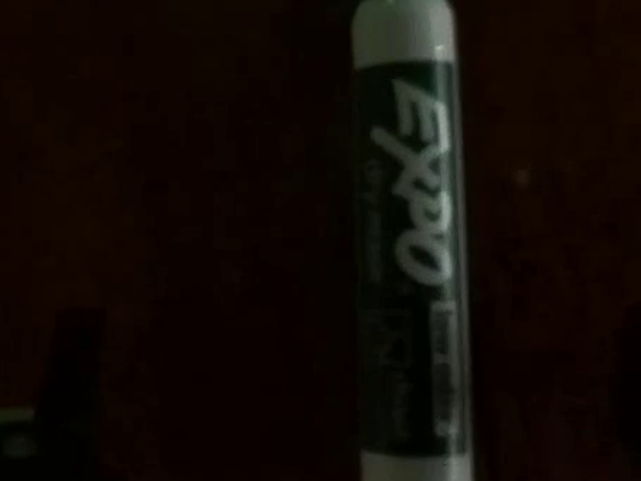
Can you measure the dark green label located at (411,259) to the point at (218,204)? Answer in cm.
4.1

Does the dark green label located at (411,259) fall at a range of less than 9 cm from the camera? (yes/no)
no

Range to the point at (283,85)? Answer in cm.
19.2

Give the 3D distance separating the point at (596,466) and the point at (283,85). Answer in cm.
8.6

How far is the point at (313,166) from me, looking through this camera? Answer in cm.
19.2

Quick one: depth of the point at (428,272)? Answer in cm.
17.1

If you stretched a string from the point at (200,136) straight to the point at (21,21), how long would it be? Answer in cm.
4.2

